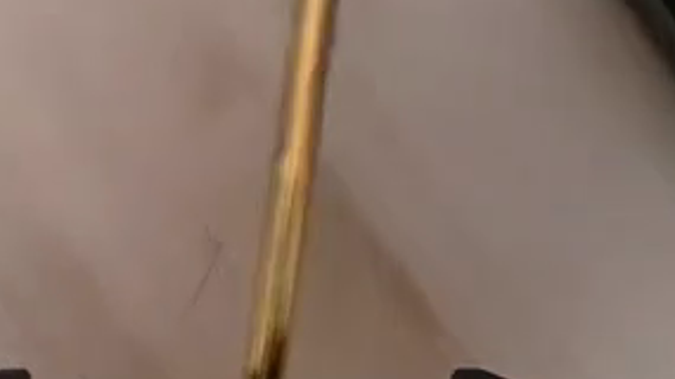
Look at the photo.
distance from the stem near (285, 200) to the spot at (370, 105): 2.3 centimeters
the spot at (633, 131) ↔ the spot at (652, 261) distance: 2.3 centimeters
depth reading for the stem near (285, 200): 14.2 centimeters
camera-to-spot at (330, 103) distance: 14.3 centimeters
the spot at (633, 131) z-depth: 14.9 centimeters
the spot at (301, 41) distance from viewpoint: 14.3 centimeters
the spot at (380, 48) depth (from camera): 14.4 centimeters
